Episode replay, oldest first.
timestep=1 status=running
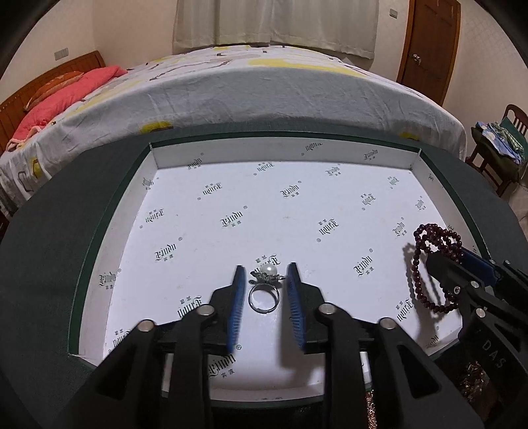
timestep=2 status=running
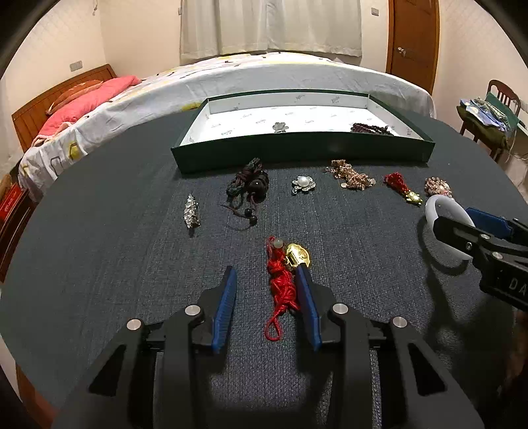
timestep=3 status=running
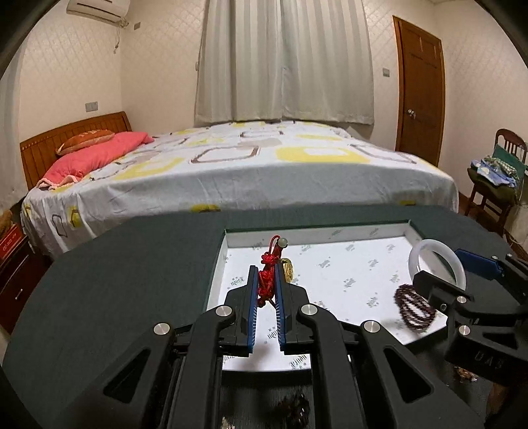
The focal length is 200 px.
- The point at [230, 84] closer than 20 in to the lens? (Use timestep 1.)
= yes
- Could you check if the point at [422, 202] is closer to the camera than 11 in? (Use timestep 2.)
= yes
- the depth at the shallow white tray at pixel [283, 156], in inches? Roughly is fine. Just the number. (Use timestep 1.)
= 8
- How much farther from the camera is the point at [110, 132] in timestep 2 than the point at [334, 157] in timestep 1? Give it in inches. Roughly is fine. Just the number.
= 11
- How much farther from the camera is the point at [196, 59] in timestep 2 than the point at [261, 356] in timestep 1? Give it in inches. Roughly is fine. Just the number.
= 48
